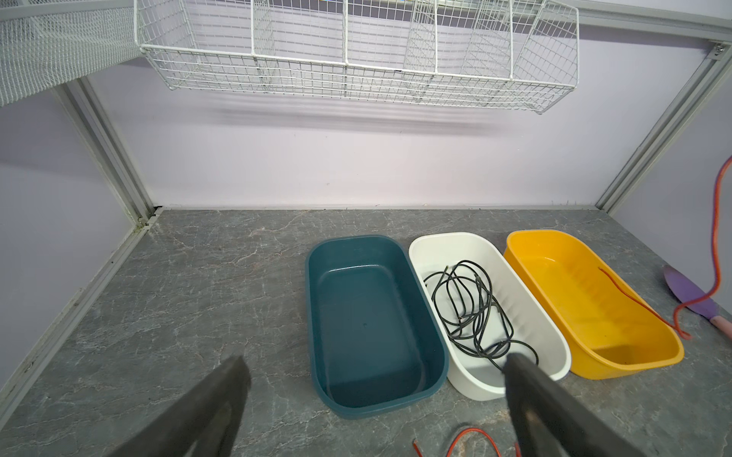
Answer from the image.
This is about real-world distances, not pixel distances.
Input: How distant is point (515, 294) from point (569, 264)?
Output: 19.3 centimetres
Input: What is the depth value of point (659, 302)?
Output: 49.0 centimetres
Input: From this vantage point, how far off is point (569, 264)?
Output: 51.1 centimetres
